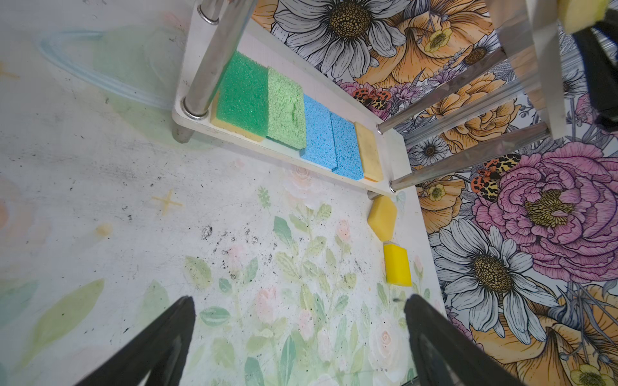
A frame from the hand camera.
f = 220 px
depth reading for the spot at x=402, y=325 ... 502 millimetres
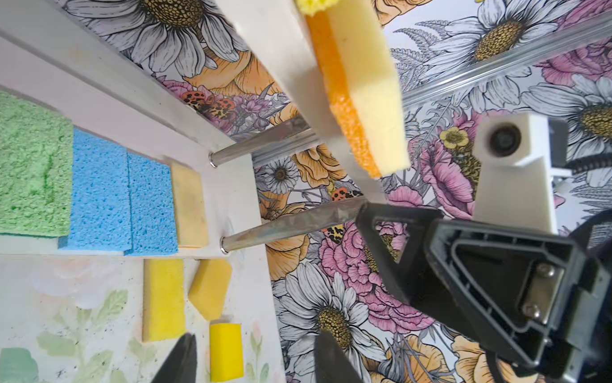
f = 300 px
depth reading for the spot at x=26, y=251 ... 228 millimetres
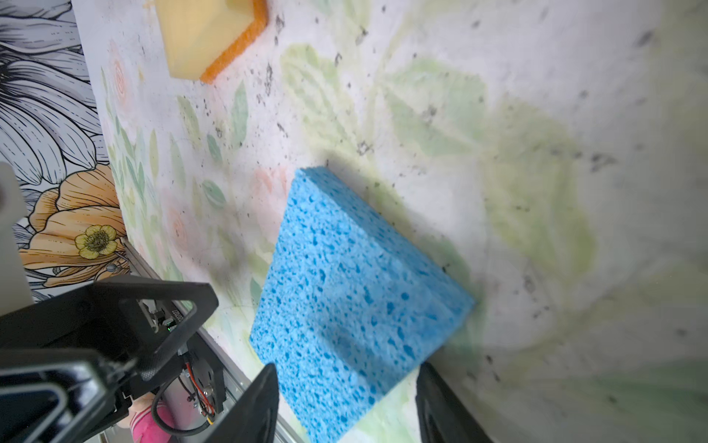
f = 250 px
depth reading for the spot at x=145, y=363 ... 158 millimetres
